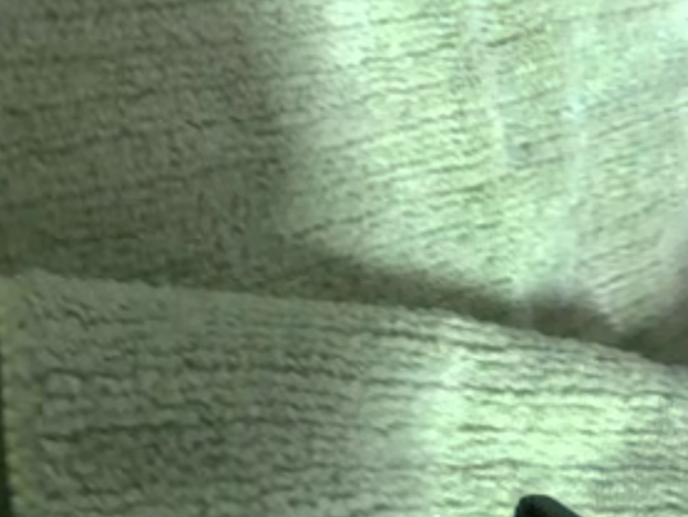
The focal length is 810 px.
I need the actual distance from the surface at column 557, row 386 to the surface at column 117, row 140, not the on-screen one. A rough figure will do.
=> The vector from the surface at column 557, row 386 to the surface at column 117, row 140 has a length of 9 cm.
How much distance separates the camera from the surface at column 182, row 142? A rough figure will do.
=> Seen from the camera, the surface at column 182, row 142 lies at a depth of 14 cm.
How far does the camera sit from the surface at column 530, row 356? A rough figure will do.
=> From the lens, the surface at column 530, row 356 is about 15 cm away.
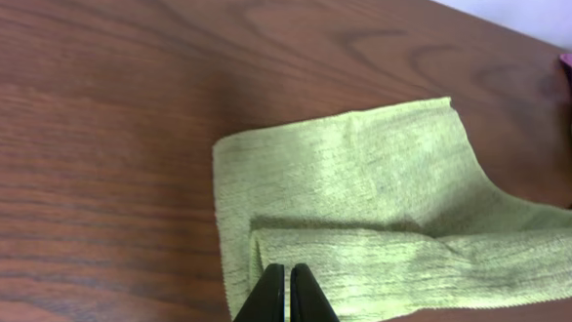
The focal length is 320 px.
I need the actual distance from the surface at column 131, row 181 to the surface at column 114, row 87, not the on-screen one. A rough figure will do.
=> The vector from the surface at column 131, row 181 to the surface at column 114, row 87 has a length of 7 cm.
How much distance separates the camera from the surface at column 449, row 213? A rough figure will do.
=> Seen from the camera, the surface at column 449, row 213 lies at a depth of 31 cm.
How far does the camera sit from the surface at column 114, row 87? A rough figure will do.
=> From the lens, the surface at column 114, row 87 is about 23 cm away.
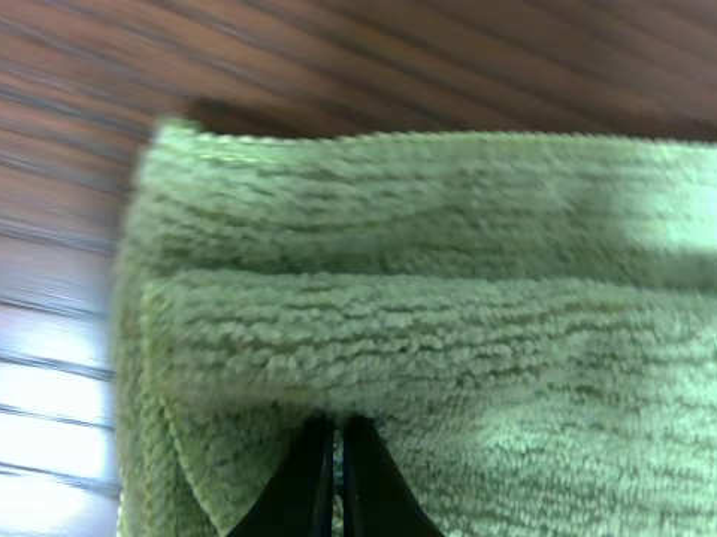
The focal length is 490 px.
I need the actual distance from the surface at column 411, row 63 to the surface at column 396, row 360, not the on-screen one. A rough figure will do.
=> The vector from the surface at column 411, row 63 to the surface at column 396, row 360 has a length of 5 cm.
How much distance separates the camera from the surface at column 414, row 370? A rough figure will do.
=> Seen from the camera, the surface at column 414, row 370 lies at a depth of 9 cm.
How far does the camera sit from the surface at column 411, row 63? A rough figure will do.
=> From the lens, the surface at column 411, row 63 is about 9 cm away.
